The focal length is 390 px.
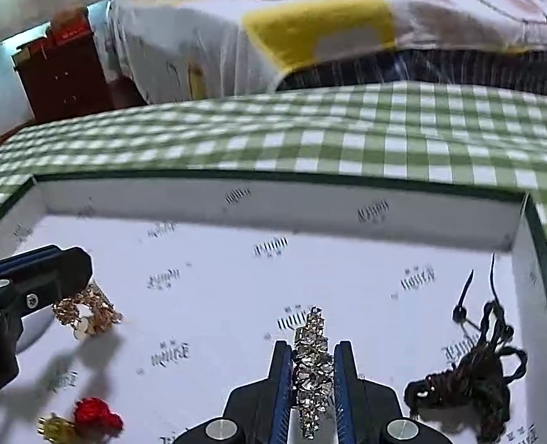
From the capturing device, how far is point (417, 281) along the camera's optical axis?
17.2 cm

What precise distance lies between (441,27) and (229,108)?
38.4 centimetres

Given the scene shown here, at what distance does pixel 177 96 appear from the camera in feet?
2.732

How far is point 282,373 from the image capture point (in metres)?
0.100

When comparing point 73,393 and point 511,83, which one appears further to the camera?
point 511,83

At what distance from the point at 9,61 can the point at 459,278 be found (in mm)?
2583

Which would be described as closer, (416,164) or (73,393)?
(73,393)

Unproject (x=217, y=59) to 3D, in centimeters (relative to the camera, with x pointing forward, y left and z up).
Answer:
(52.3, 8.2, 23.1)

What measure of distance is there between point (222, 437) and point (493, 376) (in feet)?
0.303

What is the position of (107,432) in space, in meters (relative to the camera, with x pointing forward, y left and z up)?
(0.136, 0.071, -0.084)

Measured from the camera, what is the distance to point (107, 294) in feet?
0.651

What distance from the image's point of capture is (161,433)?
0.438 feet

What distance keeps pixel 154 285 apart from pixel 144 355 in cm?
4.3

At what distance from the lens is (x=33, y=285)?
4.76 inches

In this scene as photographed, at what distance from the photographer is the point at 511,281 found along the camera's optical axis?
16.0cm

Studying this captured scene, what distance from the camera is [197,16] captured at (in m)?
0.561

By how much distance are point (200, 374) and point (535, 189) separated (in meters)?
0.216

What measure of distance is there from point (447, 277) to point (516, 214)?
46 mm

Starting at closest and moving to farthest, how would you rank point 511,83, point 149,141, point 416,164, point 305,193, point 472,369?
point 472,369 → point 305,193 → point 416,164 → point 149,141 → point 511,83

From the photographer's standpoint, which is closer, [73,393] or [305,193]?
[73,393]

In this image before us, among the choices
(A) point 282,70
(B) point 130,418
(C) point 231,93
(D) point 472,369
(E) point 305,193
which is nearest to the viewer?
(D) point 472,369

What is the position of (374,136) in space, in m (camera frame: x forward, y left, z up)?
(0.265, -0.069, 0.061)

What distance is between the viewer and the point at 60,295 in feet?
0.438
